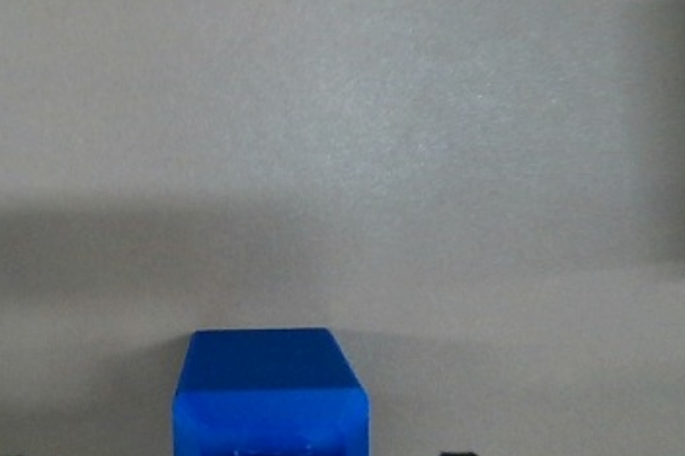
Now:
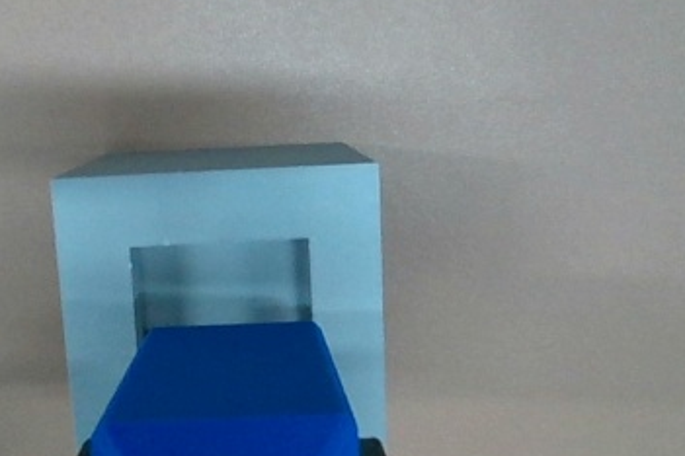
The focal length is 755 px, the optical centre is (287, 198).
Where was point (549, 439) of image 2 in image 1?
out of view
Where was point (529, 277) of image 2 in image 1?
out of view
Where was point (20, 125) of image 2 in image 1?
out of view
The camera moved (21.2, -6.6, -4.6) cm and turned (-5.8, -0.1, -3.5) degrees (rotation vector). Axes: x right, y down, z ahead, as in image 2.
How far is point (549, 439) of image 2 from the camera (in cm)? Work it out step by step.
Match in image 1: out of view, so can't triangulate
Depth ≈ 30.2 cm
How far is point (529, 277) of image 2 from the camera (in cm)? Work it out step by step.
Match in image 1: out of view, so can't triangulate
Depth ≈ 29.4 cm
